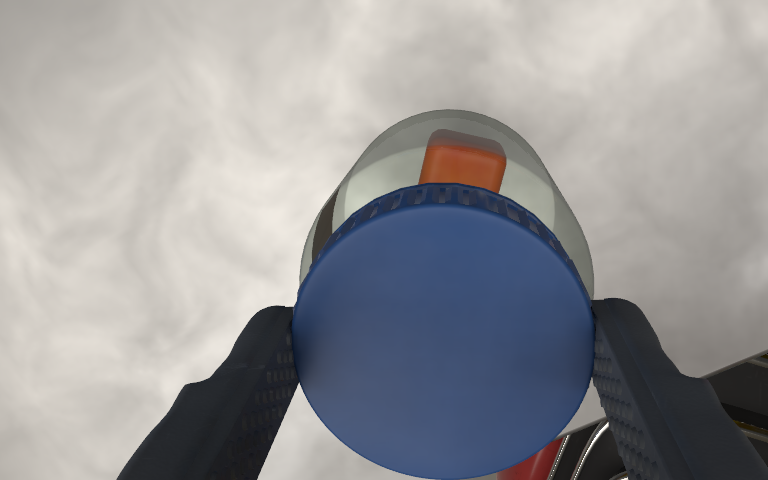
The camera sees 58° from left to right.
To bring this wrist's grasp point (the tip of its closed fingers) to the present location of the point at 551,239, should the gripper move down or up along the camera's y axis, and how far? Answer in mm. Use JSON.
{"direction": "up", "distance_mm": 23}

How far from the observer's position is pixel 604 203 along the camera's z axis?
30.6 cm

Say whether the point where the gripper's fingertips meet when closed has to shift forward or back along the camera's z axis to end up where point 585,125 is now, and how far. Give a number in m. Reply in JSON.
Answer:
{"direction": "forward", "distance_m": 0.131}

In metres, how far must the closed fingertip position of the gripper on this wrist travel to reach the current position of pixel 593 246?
0.168

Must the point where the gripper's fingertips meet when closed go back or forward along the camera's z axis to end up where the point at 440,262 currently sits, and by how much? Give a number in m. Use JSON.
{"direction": "back", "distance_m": 0.019}

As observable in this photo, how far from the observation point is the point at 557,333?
0.490ft

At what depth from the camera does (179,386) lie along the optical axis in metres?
0.360

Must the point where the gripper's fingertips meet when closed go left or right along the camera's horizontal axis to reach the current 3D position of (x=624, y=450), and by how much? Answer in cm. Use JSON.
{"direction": "right", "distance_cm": 2.9}

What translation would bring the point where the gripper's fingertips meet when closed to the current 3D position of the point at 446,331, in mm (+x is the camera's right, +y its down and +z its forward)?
(0, -3, -15)

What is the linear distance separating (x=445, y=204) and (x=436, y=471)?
6.5 cm

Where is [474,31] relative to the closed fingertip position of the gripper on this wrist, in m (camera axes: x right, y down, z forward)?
(0.024, -0.110, 0.124)

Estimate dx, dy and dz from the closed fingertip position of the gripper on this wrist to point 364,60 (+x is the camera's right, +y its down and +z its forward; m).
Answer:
(-0.022, -0.100, 0.132)

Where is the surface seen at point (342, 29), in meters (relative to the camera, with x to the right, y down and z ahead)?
(-0.018, -0.090, 0.296)

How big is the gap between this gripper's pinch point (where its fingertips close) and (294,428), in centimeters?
21.6

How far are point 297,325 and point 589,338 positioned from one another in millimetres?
64

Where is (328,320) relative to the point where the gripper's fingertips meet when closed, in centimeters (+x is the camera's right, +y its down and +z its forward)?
(-2.6, -0.5, -1.2)

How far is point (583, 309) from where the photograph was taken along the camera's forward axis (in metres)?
0.147

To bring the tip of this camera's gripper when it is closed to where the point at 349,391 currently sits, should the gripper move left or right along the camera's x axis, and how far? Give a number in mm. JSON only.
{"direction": "left", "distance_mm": 22}

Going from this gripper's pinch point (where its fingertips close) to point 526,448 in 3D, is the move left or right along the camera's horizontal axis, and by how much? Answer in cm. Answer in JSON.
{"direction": "right", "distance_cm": 1.9}

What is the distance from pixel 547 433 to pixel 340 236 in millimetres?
65
